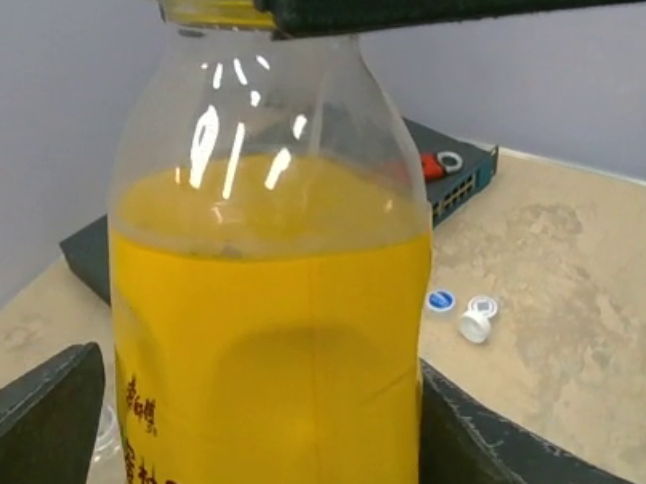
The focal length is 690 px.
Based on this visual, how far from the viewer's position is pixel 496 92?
0.941 metres

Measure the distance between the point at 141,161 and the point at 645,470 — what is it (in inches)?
23.65

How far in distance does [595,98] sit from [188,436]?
88.2cm

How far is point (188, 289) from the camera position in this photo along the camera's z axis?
0.088 metres

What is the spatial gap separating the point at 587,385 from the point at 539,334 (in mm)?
69

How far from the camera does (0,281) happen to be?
2.536ft

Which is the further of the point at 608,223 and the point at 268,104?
the point at 608,223

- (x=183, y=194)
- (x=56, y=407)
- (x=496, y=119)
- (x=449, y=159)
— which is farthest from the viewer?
(x=496, y=119)

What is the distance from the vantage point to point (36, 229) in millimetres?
796

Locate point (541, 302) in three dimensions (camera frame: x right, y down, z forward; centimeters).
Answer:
(22.3, 6.2, 72.6)

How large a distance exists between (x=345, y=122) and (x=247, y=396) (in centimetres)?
3.9

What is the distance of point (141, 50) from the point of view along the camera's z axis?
0.864m

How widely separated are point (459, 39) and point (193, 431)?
2.959 ft

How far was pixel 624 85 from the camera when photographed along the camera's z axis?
2.779 feet

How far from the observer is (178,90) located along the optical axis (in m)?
0.094

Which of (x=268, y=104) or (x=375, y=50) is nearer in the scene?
(x=268, y=104)

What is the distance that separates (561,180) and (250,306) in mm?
840

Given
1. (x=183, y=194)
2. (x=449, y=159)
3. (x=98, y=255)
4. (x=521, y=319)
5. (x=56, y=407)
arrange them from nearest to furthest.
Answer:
(x=183, y=194) < (x=56, y=407) < (x=521, y=319) < (x=98, y=255) < (x=449, y=159)

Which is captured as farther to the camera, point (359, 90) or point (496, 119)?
point (496, 119)

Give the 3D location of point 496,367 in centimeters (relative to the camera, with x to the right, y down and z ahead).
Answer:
(16.3, 12.0, 66.8)

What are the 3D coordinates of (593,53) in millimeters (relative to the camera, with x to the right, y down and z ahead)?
(320, -223, 843)

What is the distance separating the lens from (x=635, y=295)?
2.368 ft

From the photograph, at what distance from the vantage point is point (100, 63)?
81.2 cm
